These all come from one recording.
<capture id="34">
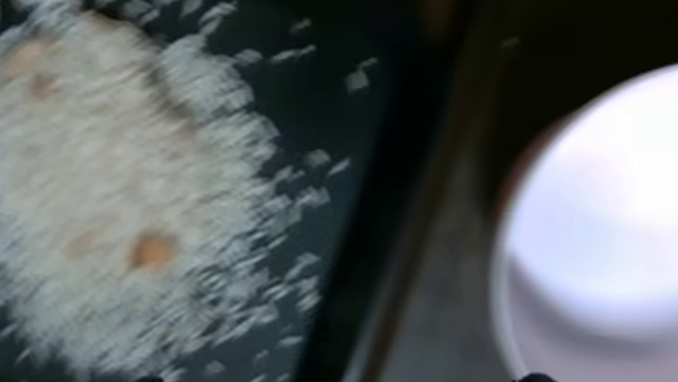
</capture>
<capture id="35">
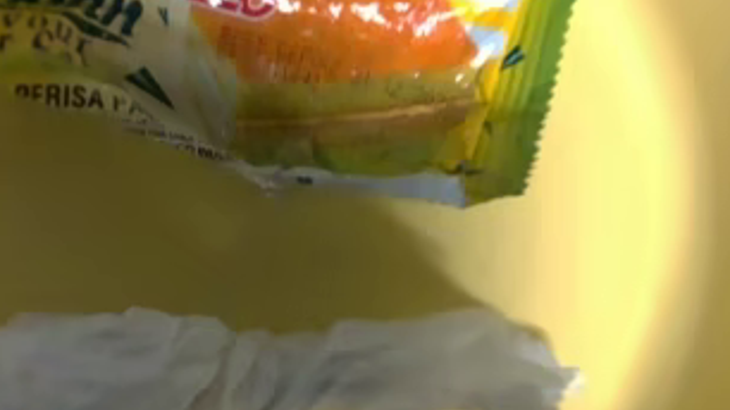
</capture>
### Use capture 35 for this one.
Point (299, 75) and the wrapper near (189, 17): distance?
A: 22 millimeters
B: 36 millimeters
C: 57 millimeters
A

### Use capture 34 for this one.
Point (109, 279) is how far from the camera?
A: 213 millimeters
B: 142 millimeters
A

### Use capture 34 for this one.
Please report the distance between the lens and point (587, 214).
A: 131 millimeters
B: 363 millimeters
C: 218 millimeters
C

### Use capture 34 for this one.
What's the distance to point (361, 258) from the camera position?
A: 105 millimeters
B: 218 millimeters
B

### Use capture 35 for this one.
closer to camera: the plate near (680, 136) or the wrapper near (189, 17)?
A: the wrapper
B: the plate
A

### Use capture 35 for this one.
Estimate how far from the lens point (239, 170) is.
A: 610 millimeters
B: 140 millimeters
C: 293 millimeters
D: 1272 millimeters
B

